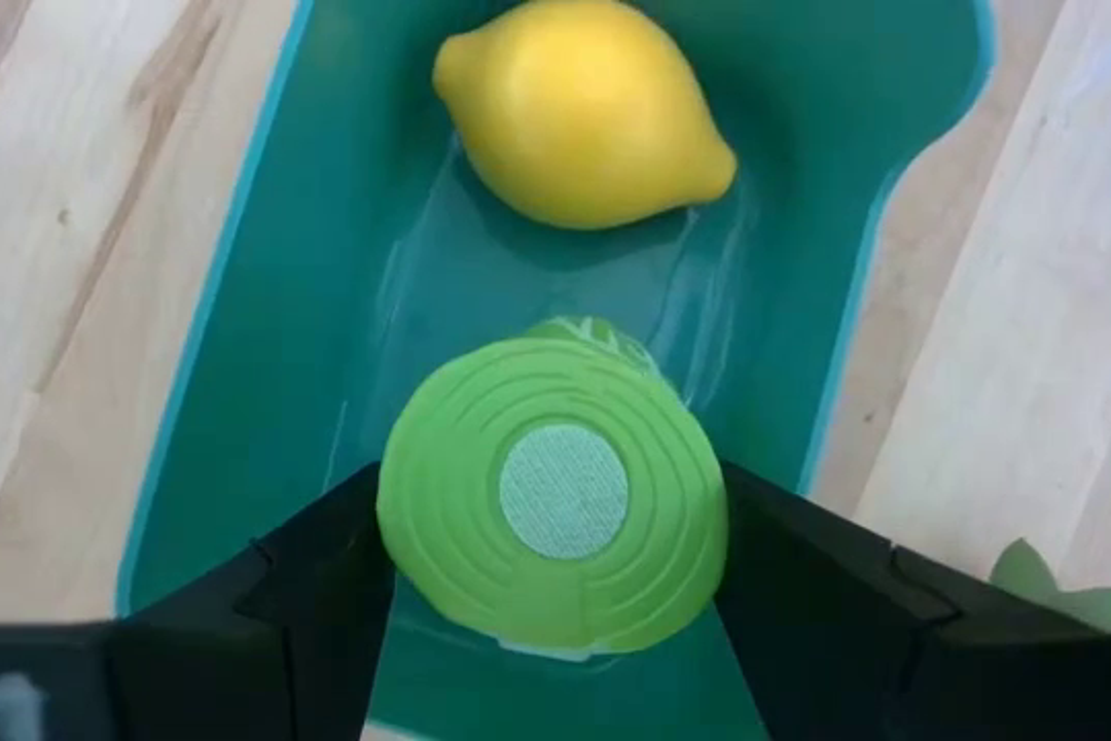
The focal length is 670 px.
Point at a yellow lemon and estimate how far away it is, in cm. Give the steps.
Location: (583, 112)
Opposite edges: (475, 170), (690, 66)
Span in the image = sqrt((690 - 475)^2 + (170 - 66)^2) = 239 px
True span: about 4.4 cm
Distance from the camera = focal length * true span / span in the image = 670 * 4.4 / 239 = 12.3 cm
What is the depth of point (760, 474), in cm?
12.9
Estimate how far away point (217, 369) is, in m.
0.108
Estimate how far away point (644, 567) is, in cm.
8.8
